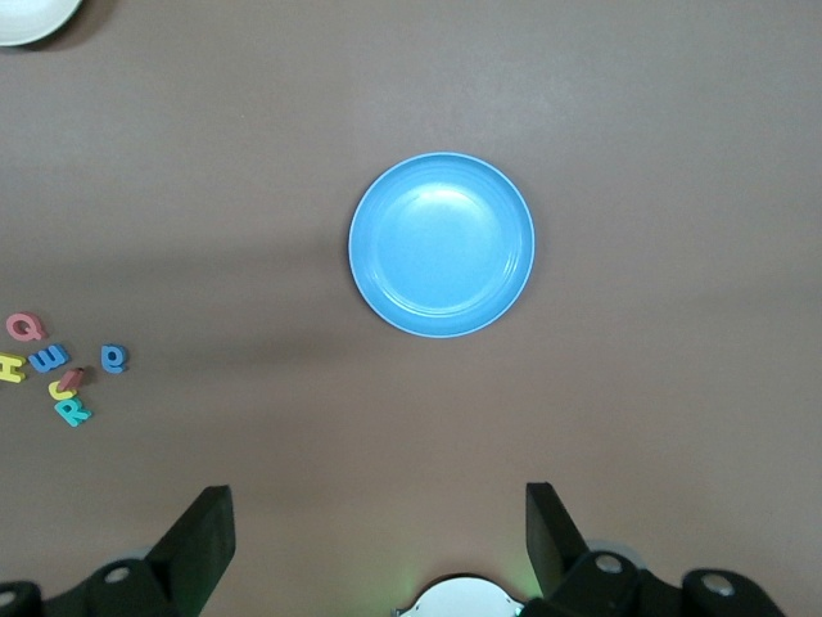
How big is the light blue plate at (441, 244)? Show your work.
True size ~ 19.9 cm
Edge pixels: (347, 245), (534, 245)
Apparent size = 534 - 347 = 187 px
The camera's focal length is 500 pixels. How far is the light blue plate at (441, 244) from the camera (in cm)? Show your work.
Depth = focal length * true size / apparent size = 500 * 19.9 / 187 = 53.2 cm
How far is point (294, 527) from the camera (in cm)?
64.6
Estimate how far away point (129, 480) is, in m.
0.620
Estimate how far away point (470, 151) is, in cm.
52.3
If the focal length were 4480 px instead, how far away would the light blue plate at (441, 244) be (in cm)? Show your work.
Depth = focal length * true size / apparent size = 4480 * 19.9 / 187 = 476.7 cm
